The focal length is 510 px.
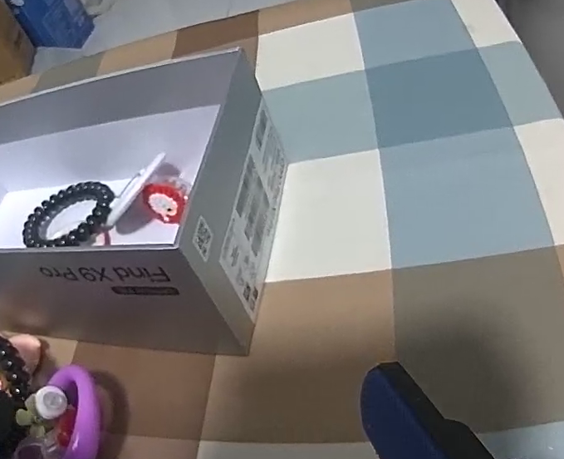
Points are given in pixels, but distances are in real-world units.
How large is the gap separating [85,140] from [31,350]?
0.355 ft

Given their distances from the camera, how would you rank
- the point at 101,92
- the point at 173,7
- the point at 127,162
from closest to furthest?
the point at 101,92 < the point at 127,162 < the point at 173,7

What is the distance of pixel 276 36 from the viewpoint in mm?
311

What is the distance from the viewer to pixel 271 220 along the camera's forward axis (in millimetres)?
205

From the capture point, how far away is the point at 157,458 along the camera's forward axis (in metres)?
0.159

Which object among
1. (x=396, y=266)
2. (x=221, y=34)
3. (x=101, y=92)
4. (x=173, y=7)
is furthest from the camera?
(x=173, y=7)

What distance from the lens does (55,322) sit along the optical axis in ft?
0.615

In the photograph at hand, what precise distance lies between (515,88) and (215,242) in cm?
16.7

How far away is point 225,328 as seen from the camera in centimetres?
16.3

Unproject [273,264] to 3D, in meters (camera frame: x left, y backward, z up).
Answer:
(0.003, -0.201, -0.014)

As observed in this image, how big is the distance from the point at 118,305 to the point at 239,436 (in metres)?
0.060

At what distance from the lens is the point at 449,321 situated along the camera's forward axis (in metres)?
0.166

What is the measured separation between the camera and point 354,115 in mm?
244

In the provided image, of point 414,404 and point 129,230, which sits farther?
point 129,230

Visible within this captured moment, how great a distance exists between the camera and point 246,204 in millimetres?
179

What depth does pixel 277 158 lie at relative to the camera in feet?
0.723

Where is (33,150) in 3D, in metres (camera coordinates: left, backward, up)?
(0.132, -0.250, 0.043)

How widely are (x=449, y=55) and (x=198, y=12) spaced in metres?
1.206

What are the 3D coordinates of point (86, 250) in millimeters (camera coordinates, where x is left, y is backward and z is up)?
(56, -139, -6)

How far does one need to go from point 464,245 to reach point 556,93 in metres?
0.368

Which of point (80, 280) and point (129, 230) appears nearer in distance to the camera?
point (80, 280)

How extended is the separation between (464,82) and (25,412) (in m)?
0.238
